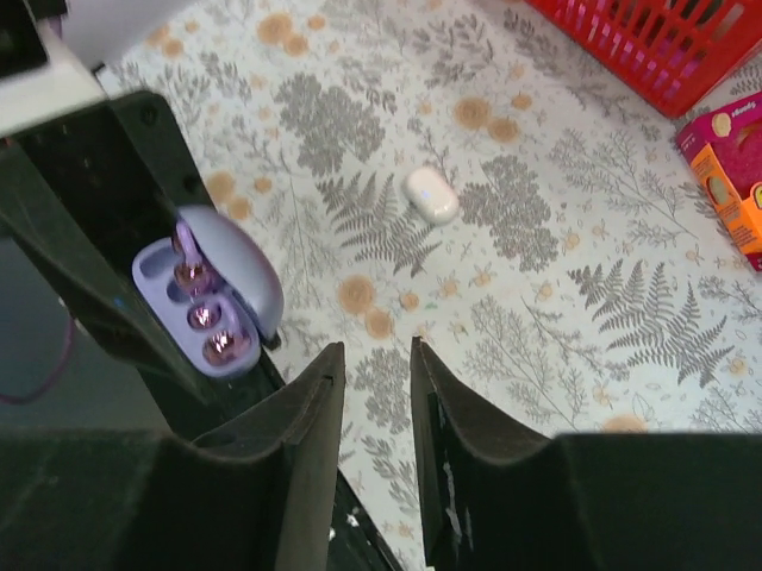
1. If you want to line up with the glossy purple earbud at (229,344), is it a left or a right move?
left
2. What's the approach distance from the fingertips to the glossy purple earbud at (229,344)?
1.5 centimeters
